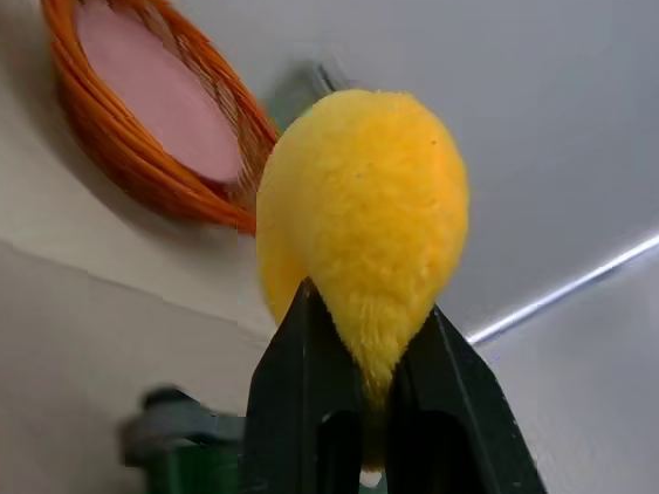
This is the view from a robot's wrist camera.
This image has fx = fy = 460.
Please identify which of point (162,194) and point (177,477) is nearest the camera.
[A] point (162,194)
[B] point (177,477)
B

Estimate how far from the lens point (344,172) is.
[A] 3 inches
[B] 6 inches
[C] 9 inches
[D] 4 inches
A

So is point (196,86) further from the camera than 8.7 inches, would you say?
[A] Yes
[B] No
A

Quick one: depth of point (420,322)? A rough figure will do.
3 inches

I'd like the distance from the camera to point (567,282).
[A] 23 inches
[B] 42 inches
B

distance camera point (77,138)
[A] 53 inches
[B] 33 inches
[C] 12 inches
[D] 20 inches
C

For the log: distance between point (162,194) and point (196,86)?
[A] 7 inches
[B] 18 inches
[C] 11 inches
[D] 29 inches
A

